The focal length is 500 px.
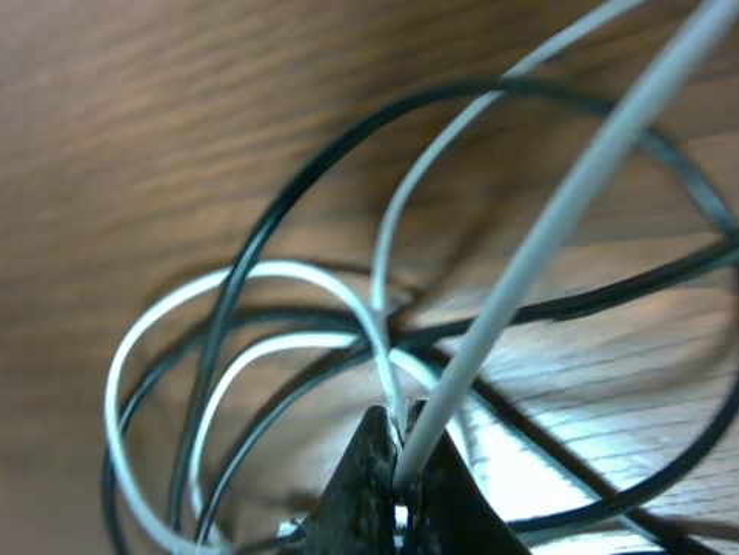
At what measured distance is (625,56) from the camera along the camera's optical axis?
0.438ft

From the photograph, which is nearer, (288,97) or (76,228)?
(288,97)

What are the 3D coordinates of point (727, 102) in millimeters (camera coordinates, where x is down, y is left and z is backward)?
(-47, -97, -130)

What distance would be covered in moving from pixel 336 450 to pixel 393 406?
1.07 inches

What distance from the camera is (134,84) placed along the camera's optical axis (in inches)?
6.54

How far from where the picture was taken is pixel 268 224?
161 millimetres

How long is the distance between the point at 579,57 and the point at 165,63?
0.128m

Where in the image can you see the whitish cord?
[576, 201]

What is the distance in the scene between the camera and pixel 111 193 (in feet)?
0.567

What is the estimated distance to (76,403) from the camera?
18.7 centimetres

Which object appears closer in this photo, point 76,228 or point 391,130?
point 391,130

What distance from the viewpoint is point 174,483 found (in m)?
0.179

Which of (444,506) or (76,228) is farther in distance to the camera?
(76,228)

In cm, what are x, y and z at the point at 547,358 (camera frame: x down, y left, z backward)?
(2.4, -5.3, -14.8)

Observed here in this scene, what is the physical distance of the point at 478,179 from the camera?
0.146 m

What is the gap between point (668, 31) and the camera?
0.428ft

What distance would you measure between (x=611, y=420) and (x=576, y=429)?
1.1cm

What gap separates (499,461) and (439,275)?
0.202 ft
